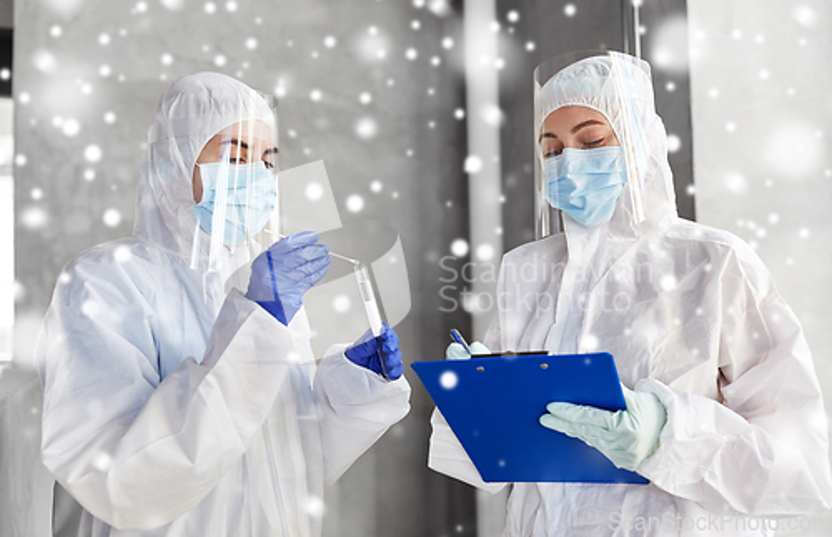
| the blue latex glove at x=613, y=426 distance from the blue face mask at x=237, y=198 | 58.4 cm |
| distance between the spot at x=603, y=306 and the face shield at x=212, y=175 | 61.4 cm |
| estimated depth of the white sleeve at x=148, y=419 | 102.7 cm |
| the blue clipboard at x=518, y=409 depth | 110.5 cm |
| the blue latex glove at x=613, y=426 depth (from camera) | 106.0 cm |
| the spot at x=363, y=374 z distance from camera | 125.7 cm |
